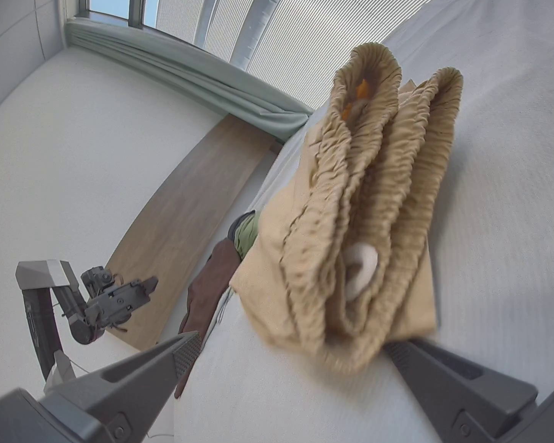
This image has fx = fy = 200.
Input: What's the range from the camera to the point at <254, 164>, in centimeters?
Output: 124.6
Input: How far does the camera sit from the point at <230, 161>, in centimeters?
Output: 119.2
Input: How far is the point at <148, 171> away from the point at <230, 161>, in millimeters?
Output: 487
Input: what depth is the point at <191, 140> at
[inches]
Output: 46.3
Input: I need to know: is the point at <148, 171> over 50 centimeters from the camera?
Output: Yes.
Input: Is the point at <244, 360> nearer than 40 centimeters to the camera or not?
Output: Yes.
